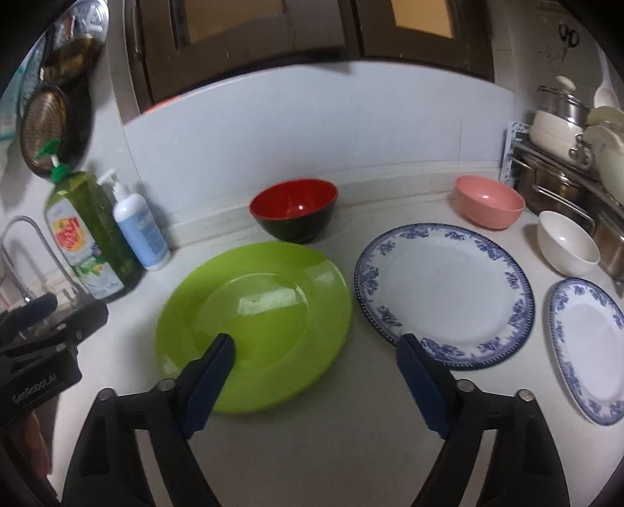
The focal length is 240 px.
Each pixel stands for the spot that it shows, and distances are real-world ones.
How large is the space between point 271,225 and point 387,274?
149 mm

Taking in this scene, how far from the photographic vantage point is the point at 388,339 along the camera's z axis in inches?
7.71

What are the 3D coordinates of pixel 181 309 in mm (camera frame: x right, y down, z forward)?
(-159, 49, 252)

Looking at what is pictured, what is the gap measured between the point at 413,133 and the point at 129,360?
21.51 inches

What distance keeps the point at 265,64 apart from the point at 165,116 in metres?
0.167

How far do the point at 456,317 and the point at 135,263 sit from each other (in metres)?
0.462

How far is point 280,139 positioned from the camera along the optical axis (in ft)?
1.063

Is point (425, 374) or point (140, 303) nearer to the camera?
point (425, 374)

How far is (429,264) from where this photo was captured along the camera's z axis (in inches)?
10.71

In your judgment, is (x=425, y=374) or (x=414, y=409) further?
(x=414, y=409)

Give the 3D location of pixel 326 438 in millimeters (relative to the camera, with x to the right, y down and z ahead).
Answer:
(8, 129, 150)

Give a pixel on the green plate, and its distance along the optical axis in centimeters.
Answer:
[254, 323], 24.2 centimeters

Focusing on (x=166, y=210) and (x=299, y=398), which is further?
(x=166, y=210)

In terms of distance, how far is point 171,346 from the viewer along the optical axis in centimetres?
21.2

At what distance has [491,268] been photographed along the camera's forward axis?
0.805 feet

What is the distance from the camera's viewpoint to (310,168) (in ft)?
1.191

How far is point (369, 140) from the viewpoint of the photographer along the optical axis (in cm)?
34.6

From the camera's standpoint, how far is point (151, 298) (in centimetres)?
29.5

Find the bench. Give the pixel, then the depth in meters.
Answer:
[351, 429], 0.153 meters
